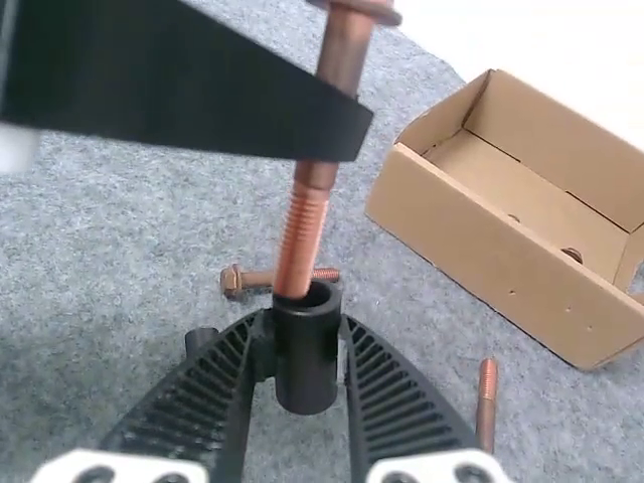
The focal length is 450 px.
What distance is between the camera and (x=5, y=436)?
7.83 inches

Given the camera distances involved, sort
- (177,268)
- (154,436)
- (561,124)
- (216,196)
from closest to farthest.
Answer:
(154,436) < (177,268) < (216,196) < (561,124)

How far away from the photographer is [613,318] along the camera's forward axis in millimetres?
266

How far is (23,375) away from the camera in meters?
0.215

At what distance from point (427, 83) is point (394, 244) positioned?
0.806ft

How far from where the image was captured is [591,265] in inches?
14.68

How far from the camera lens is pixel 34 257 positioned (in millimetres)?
253

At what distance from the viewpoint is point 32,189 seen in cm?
28.0

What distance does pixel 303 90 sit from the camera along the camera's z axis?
0.074 m

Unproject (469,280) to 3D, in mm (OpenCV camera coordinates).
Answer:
(96, 27, 317)

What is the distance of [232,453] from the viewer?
0.087 meters

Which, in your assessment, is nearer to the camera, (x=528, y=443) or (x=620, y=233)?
(x=528, y=443)

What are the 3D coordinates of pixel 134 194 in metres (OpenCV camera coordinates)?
(-0.129, -0.031, 0.298)

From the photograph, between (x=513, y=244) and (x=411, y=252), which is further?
(x=411, y=252)

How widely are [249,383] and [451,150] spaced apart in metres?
0.362

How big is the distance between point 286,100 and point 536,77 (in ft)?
1.558

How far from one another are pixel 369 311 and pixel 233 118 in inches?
9.31

